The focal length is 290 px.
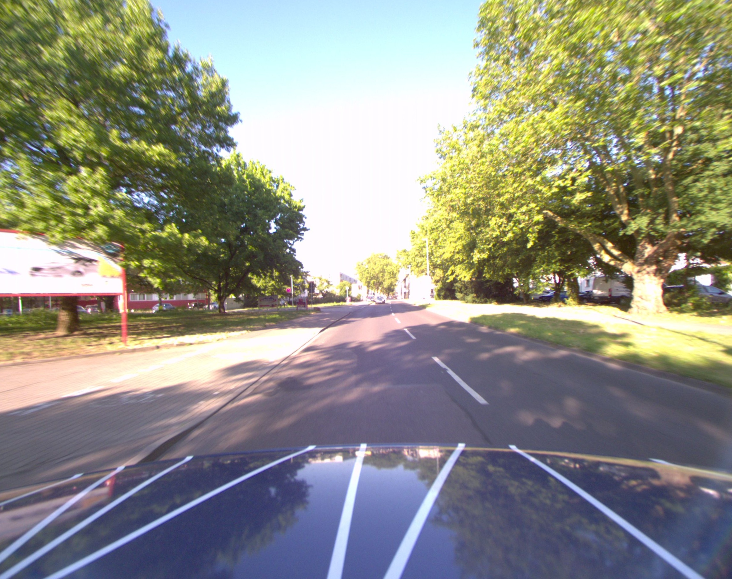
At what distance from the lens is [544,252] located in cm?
2317

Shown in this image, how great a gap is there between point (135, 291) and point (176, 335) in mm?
2217

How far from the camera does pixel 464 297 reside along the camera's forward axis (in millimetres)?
40150

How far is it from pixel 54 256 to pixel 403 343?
32.6 feet

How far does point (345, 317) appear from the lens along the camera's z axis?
2208cm

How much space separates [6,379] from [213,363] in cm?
396

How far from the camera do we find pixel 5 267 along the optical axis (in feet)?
23.2

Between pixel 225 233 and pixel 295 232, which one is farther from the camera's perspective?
pixel 295 232

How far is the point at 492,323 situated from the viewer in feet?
43.9

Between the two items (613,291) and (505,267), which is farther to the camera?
(505,267)

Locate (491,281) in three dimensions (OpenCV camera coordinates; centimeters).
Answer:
(1426, -83, 3314)

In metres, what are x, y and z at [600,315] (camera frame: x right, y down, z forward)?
(12.79, 1.44, 15.88)

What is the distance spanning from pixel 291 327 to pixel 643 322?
612 inches

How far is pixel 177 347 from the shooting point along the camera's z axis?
29.6 feet

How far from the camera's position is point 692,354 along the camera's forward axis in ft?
20.4

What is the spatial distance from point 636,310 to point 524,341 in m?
12.3

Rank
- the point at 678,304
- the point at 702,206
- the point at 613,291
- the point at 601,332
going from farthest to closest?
the point at 613,291 → the point at 678,304 → the point at 702,206 → the point at 601,332

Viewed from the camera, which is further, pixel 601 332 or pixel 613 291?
pixel 613 291

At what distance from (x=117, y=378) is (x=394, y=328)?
31.8 ft

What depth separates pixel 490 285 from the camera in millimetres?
36419

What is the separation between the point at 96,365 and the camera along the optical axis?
731cm

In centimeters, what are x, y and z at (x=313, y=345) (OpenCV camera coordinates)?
(-187, 200, 1021)

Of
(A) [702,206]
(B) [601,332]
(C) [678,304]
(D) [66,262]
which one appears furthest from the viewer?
(C) [678,304]
